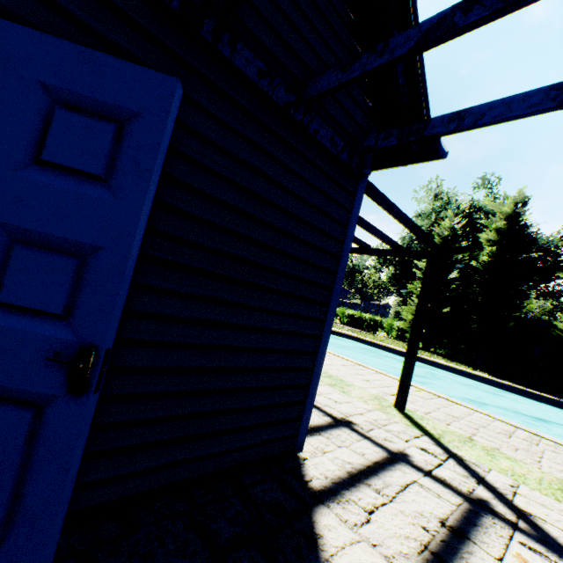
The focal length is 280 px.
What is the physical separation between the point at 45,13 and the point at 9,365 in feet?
4.95

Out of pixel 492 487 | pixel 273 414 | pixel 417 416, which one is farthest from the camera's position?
pixel 417 416

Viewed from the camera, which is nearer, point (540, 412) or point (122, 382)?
point (122, 382)

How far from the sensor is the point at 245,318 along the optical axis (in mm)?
2205

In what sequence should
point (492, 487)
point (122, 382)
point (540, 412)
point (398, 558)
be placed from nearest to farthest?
point (122, 382)
point (398, 558)
point (492, 487)
point (540, 412)

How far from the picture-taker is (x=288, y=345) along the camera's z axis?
8.41 ft

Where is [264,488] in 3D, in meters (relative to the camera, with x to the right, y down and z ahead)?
(-0.14, 1.63, 2.22)

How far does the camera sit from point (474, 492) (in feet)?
9.66

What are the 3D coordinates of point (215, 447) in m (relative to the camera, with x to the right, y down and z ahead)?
(-0.51, 1.28, 2.17)

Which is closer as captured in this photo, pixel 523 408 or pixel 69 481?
pixel 69 481

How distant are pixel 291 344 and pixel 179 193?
1.59m

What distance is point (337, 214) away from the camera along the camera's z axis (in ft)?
9.17

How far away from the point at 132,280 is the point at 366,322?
104 ft

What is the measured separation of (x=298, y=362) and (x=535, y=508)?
9.68 ft

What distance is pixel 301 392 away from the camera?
278 cm

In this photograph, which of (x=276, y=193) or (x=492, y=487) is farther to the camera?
(x=492, y=487)

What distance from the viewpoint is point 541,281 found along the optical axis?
4056 centimetres

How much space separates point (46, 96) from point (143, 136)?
1.18ft

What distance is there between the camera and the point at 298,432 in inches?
111

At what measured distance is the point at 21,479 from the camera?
1.00 meters

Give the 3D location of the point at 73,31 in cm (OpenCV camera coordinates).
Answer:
(-97, -117, 132)

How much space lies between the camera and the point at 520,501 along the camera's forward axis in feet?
9.78

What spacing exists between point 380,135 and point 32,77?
2.50 metres
